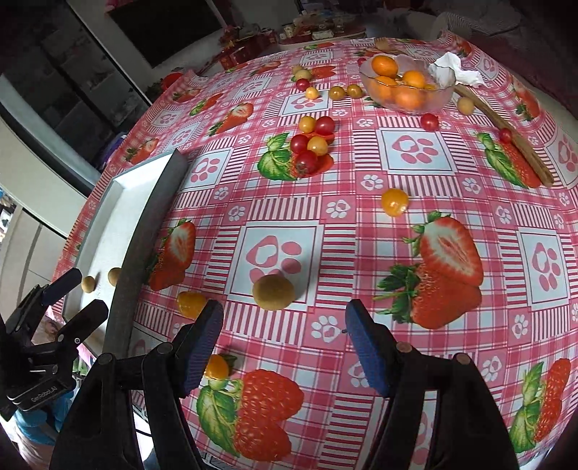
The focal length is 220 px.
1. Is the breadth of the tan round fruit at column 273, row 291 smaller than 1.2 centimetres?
No.
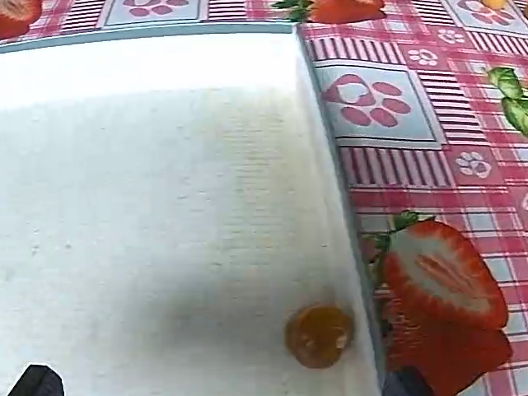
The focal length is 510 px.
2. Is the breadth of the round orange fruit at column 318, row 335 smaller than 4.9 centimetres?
Yes.
